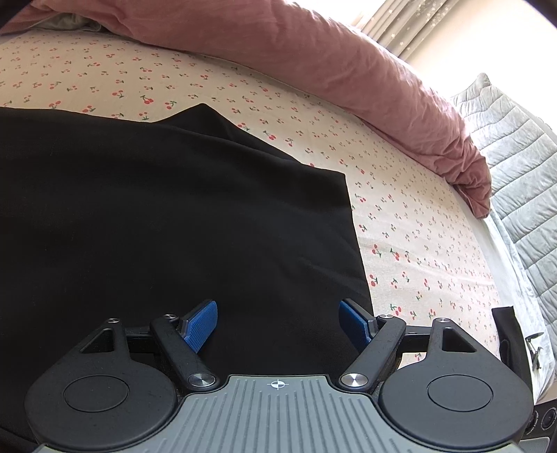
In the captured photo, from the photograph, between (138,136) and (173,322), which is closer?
(173,322)

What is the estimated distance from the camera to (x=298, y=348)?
16.1cm

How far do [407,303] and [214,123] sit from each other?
0.878 feet

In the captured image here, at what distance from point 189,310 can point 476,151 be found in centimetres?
98.5

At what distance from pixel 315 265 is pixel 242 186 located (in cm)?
8.7

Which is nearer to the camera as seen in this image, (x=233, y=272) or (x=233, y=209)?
(x=233, y=272)

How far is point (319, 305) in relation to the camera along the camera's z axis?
7.36 inches

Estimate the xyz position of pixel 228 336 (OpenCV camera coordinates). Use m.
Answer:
(-0.030, 0.056, 0.143)

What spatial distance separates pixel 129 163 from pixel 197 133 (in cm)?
7.0

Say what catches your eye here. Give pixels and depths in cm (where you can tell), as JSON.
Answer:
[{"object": "grey quilted cover", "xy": [515, 153]}, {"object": "bed", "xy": [411, 216], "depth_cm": 38.9}, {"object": "rumpled pink duvet", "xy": [313, 62], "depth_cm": 37.6}]

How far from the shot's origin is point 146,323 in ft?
0.380

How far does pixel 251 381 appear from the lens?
5.8 cm

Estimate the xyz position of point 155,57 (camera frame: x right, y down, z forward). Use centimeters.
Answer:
(-18.6, -27.6, 28.6)

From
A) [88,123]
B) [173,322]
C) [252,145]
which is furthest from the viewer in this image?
[252,145]

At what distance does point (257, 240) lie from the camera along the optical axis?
0.625 ft

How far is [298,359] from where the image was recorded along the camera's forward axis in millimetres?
157

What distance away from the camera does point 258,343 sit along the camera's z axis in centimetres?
15.0

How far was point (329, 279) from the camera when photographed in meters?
0.206
